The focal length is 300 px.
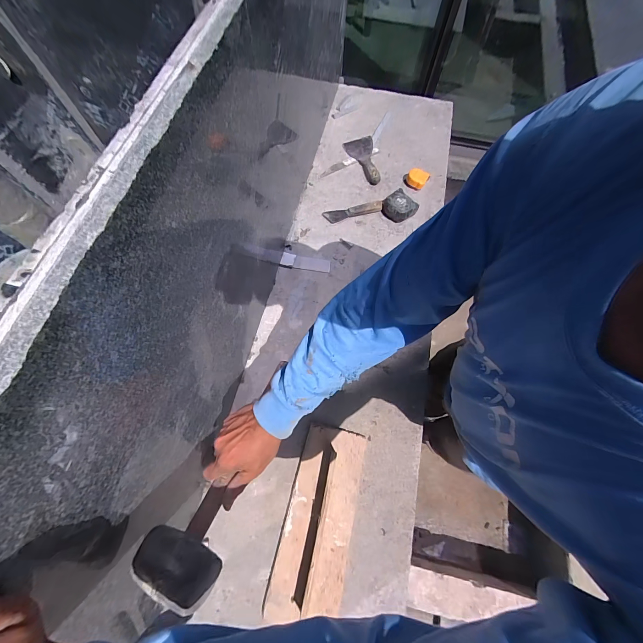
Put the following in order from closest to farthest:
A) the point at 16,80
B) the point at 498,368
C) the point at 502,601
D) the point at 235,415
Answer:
the point at 498,368 < the point at 235,415 < the point at 502,601 < the point at 16,80

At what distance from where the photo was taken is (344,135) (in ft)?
3.33

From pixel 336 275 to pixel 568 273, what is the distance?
622 millimetres

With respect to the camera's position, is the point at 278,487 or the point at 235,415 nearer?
the point at 235,415

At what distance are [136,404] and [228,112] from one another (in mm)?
365

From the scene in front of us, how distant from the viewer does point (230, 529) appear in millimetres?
567

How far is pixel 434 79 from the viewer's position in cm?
112.9

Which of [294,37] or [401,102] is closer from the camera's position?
[294,37]

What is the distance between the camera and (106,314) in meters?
0.25

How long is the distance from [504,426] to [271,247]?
678 mm

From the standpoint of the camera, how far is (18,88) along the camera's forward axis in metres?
1.33

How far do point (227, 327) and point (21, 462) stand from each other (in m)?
0.34

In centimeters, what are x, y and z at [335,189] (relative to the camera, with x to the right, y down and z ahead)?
(4.3, -40.5, 91.1)

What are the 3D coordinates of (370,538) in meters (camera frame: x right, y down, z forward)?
(0.096, 0.423, 0.579)

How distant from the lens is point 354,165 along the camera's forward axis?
37.43 inches

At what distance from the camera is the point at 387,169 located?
3.128 ft

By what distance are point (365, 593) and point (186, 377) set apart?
528 millimetres

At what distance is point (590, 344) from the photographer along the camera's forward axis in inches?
7.23

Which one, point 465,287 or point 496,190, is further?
point 465,287

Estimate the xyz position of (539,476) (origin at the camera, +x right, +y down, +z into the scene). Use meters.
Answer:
(0.166, 0.118, 0.226)

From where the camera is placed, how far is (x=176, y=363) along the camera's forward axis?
382mm

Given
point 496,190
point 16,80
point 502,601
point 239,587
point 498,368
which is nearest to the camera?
point 496,190

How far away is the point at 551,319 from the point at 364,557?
58.6cm
